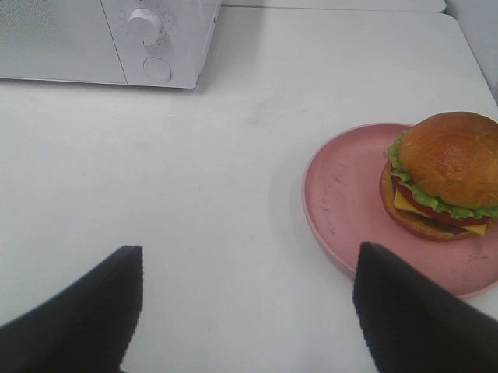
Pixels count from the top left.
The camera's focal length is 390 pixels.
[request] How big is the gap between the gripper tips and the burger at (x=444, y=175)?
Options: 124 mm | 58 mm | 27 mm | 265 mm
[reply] 265 mm
